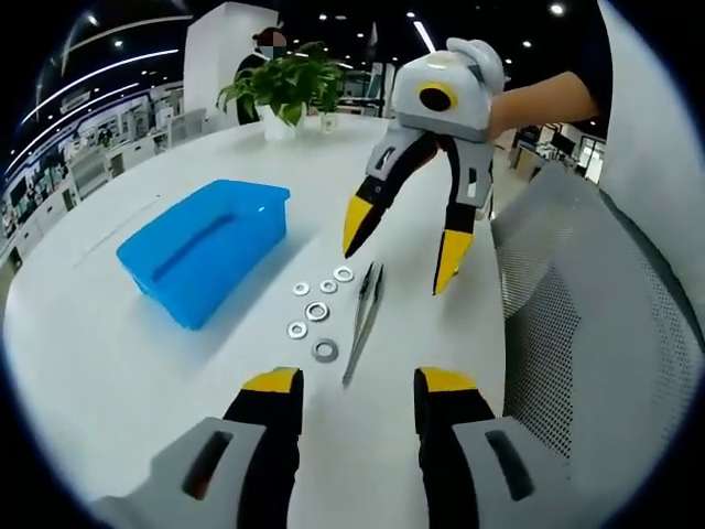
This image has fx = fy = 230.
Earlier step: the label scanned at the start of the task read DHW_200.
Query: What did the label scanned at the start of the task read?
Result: DHW_200
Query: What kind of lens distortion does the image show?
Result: Wide-angle fisheye distortion
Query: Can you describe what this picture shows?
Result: A hand-held gripper with yellow tips reaches over a white table holding metal washers, tweezers, a blue bin and a plant in a white pot.
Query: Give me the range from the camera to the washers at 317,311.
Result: 0.181 m
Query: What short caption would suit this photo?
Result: Grippers over a worktable
